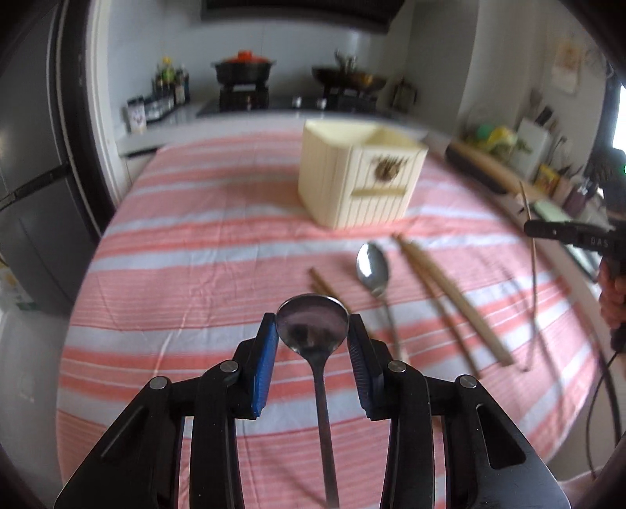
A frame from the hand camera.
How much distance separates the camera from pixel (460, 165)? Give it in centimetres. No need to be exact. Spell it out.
Fifty-nine centimetres.
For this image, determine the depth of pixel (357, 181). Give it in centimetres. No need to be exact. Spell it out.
Twenty-nine centimetres.
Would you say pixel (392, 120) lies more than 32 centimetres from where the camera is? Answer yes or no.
Yes.
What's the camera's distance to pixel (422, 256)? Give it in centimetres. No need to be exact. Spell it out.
Thirty-one centimetres.
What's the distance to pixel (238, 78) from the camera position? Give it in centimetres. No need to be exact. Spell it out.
Sixty-five centimetres.
